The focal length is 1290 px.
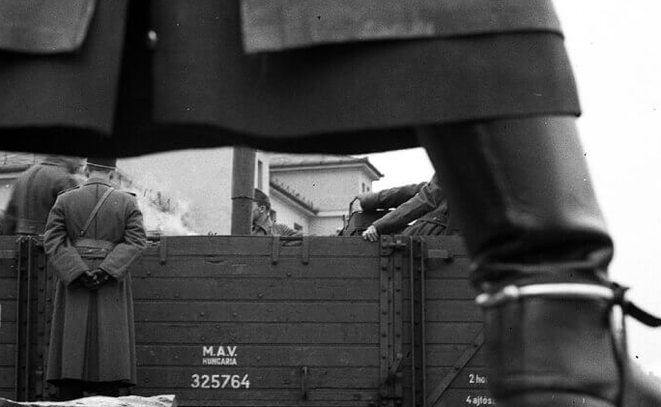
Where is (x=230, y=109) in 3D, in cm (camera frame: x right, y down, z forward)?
(-13, -12, 169)

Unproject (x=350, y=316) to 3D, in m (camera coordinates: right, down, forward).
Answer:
(0.14, 0.78, 8.89)

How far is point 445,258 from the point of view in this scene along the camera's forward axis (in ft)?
29.2

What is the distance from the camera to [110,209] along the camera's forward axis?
8.39 m

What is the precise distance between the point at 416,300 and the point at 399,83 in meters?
7.30

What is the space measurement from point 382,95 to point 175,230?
24.8 metres

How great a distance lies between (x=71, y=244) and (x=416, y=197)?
2.73 metres

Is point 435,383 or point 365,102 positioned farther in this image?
point 435,383

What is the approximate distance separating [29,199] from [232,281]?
1878 mm

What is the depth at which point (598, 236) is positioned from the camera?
5.35 ft

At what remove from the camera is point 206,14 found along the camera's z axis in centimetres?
172

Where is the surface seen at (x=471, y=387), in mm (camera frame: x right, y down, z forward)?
(967, 1263, 8838)

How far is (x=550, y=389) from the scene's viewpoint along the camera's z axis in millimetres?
1589

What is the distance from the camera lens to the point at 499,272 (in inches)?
64.9

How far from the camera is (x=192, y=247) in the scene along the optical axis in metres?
8.97

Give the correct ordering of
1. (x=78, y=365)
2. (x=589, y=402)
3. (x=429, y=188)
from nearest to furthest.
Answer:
1. (x=589, y=402)
2. (x=78, y=365)
3. (x=429, y=188)

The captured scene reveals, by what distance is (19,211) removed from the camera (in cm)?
980

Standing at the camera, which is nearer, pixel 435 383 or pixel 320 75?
pixel 320 75

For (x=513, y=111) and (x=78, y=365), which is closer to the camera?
(x=513, y=111)

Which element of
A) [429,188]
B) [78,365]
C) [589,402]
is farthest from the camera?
[429,188]

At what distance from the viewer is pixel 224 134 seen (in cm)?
189

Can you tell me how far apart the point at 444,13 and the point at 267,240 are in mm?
7404

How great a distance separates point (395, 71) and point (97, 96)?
0.38 metres
